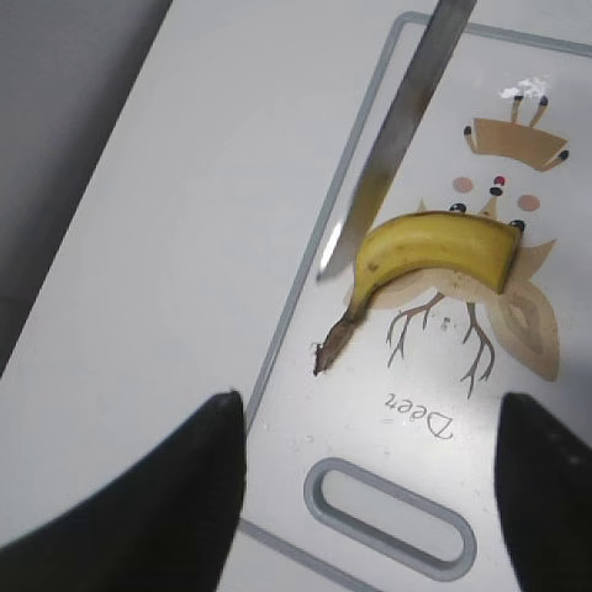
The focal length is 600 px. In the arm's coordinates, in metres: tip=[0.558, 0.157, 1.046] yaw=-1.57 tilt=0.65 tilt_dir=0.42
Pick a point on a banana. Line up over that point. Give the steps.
Banana: pixel (472, 246)
Spot straight below the gripper: (489, 427)
Gap right in the image ≈ -0.002 m
Gap up in the image ≈ 0.104 m
Image right, in the arm's axes = (cos(yaw), sin(yaw)) = (cos(-1.57), sin(-1.57)) = (0.001, -1.000)
Image up, in the arm's axes = (-sin(yaw), cos(yaw)) = (1.000, 0.001)
Move = gap right * image right + gap up * image up = -0.002 * (0.001, -1.000) + 0.104 * (1.000, 0.001) = (0.104, 0.002) m
Target = tip + move = (0.558, 0.157) + (0.104, 0.002) = (0.662, 0.159) m
Length of the move = sqrt(0.104^2 + 0.002^2) = 0.104 m
Lined up to begin with (within 0.02 m)? 0.104 >= 0.02, so no
